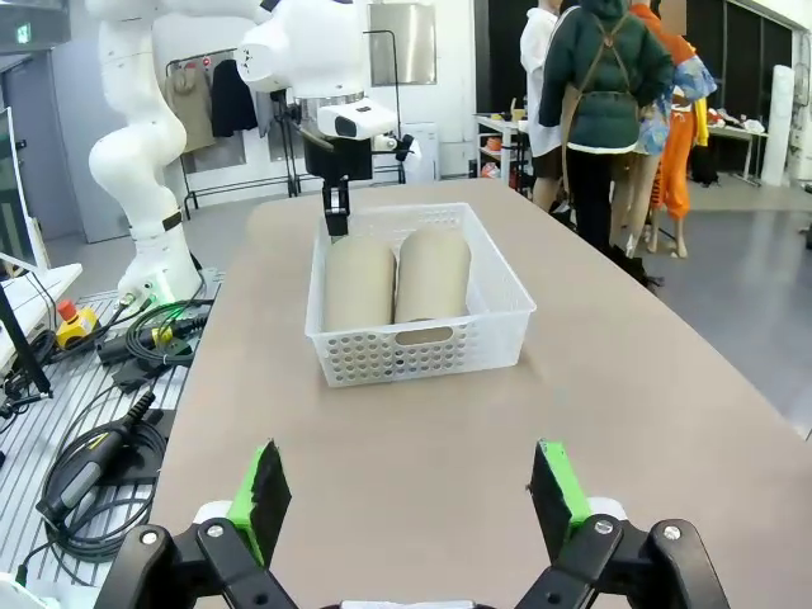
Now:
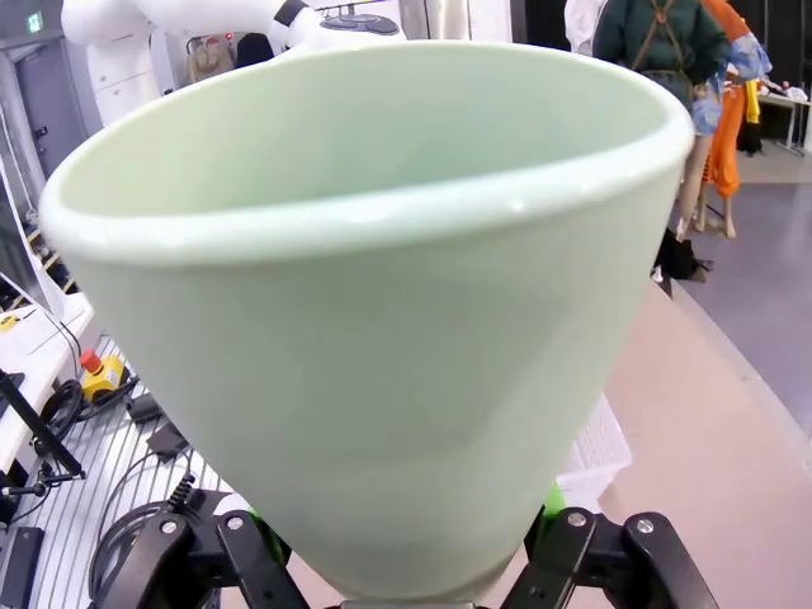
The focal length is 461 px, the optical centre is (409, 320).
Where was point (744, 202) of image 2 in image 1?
[697, 227]
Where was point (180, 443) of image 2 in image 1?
[145, 374]
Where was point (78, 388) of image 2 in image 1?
[52, 336]
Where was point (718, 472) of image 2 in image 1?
[634, 354]
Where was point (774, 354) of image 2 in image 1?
[725, 358]
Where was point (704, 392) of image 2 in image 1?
[620, 303]
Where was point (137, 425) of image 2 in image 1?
[105, 367]
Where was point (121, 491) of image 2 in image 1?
[84, 418]
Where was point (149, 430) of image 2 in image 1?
[115, 369]
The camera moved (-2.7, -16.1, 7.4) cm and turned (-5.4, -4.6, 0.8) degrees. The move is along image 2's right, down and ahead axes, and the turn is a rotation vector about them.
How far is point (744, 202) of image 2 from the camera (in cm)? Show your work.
Match in image 1: (697, 227)
Lens distortion: too large to triangulate
Depth by eye ≈ 280.1 cm
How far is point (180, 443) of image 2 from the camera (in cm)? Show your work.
Match in image 1: (145, 374)
Lens distortion: too large to triangulate
Depth by eye ≈ 64.7 cm
